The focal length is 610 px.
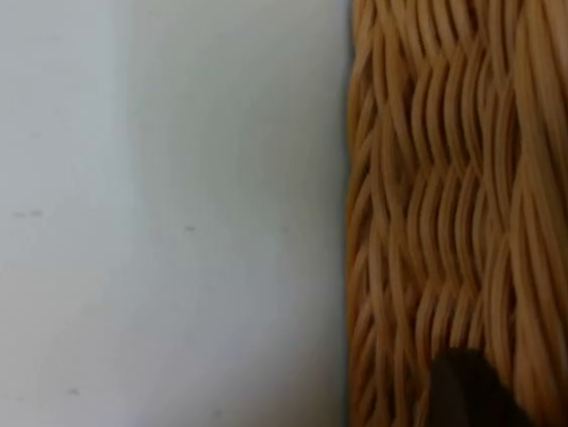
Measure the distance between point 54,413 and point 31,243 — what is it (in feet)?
0.10

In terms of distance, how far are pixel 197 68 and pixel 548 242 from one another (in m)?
0.07

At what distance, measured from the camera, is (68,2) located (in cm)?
10.9

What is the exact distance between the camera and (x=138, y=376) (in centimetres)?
12.2

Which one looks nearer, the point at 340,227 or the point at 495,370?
the point at 495,370

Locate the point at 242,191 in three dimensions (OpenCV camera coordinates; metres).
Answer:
(-0.009, -0.005, 0.131)

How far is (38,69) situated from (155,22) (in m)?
0.02

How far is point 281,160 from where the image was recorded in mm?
136

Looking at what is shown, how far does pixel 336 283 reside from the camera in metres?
0.15

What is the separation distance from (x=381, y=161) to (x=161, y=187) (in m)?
0.04

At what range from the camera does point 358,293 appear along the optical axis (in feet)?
0.43

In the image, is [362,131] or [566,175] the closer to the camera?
[566,175]

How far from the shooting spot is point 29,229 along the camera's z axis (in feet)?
0.35

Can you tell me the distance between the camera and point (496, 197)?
0.10 metres

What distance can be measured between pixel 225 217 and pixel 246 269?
0.01 metres

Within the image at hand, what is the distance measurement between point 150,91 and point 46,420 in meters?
0.06

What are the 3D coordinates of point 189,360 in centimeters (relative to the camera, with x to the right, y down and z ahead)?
(-2.0, 3.0, 12.8)

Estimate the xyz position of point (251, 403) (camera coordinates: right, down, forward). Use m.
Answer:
(-0.007, 0.042, 0.137)

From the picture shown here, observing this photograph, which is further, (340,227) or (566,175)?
(340,227)

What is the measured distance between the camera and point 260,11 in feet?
0.43

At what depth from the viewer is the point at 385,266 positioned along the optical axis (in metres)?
0.13
